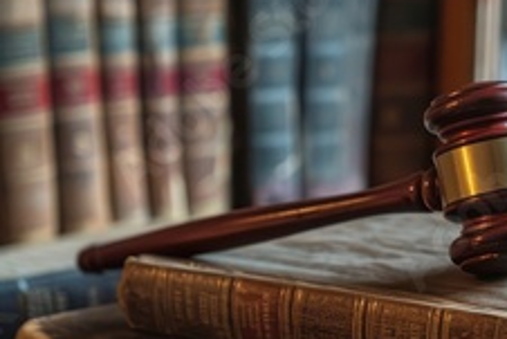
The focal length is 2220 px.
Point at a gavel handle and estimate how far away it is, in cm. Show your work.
Location: (268, 223)
Edges: (79, 259), (438, 191)
Apparent size = √((438 − 79)² + (259 − 191)²) = 365 px
Real size ≈ 18.2 cm
Distance from the camera = focal length × real size / apparent size = 2220 × 18.2 / 365 = 110.7 cm
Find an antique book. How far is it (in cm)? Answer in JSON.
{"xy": [400, 304], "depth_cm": 102.7}
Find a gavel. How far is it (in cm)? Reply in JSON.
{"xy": [456, 185], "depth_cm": 103.6}
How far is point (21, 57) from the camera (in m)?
1.441
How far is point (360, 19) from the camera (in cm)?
159.9
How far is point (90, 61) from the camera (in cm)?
148.2
